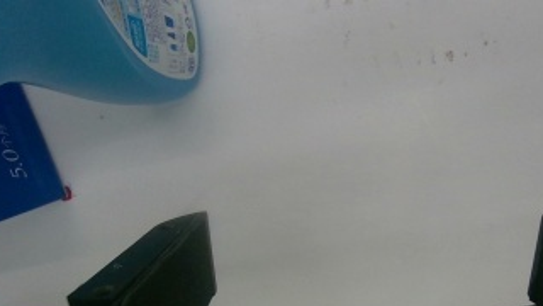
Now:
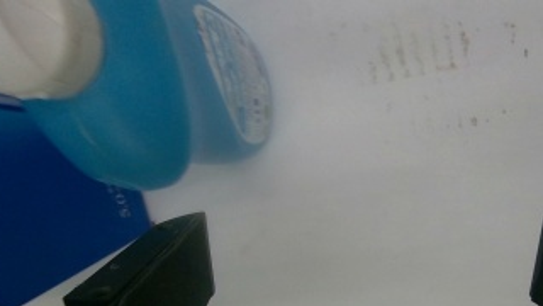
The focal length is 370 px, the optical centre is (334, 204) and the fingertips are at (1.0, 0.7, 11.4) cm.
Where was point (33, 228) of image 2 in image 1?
out of view
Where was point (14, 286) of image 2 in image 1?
out of view
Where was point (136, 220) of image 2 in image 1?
[39, 182]
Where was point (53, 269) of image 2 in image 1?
out of view
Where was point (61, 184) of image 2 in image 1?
out of view
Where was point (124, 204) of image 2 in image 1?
[17, 162]
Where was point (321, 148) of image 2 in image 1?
[266, 90]
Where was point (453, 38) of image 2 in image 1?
out of view
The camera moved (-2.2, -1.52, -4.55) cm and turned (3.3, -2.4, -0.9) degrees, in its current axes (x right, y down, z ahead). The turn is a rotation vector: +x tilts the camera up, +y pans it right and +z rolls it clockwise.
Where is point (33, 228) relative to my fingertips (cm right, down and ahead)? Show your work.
In image 1: out of view, so can't triangulate
Estimated depth ≈ 17.7 cm
Right of the camera ≈ -14.6 cm
Down from the camera ≈ 1.2 cm
From the fingertips = (right, down, depth) - fingertips = (-14.6, 1.2, 17.7) - (1.0, 0.7, 11.4) = (-15.6, 0.5, 6.3) cm
Between the fingers? no
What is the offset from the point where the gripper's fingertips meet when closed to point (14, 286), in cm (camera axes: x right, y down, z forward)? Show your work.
In image 1: out of view, so can't triangulate
Estimated depth ≈ 16.4 cm
Right of the camera ≈ -14.4 cm
Down from the camera ≈ 3.7 cm
From the fingertips = (right, down, depth) - fingertips = (-14.4, 3.7, 16.4) - (1.0, 0.7, 11.4) = (-15.4, 3.0, 5.0) cm
Between the fingers? no
